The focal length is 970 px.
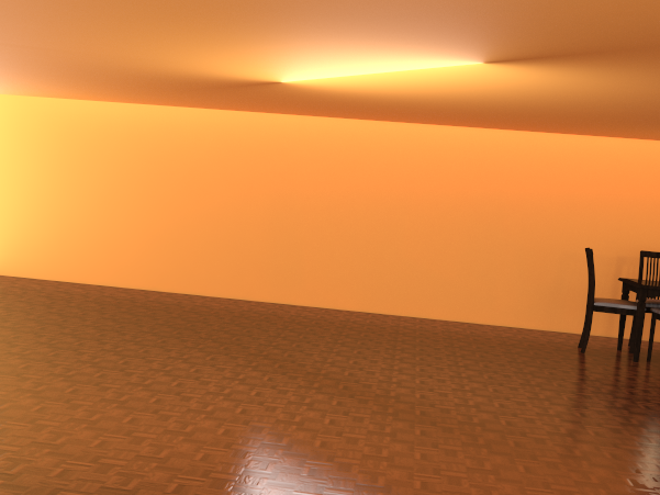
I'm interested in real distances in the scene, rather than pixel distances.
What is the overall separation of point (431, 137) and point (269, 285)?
6.55ft

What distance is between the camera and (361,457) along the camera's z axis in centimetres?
398

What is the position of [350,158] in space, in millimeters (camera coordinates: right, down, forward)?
(185, -810, 8914)

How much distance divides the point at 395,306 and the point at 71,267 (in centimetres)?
310

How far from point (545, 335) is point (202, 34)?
5123 mm

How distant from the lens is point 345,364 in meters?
6.10

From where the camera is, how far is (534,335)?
8433 millimetres

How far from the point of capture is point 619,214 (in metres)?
8.73

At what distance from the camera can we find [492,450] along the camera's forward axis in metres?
4.31

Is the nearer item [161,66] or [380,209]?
[161,66]

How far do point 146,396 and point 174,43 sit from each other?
171 centimetres

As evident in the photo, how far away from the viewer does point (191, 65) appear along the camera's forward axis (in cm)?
547

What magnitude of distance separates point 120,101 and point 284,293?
2299mm

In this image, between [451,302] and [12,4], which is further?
[451,302]

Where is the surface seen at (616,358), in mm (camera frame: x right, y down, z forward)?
(2149, 836, 7509)

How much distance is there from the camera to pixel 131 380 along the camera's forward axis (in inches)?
198

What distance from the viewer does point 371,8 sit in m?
3.43

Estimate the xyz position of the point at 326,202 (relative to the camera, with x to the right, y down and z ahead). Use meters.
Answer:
(-0.03, -0.41, 8.95)

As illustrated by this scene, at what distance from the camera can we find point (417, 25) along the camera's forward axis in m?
3.71

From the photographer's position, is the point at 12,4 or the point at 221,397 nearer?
the point at 12,4

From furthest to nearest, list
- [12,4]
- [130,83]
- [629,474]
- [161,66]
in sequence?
[130,83]
[161,66]
[629,474]
[12,4]

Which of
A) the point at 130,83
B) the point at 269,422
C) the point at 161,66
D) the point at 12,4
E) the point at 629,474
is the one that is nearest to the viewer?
the point at 12,4

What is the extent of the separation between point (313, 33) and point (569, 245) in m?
5.27
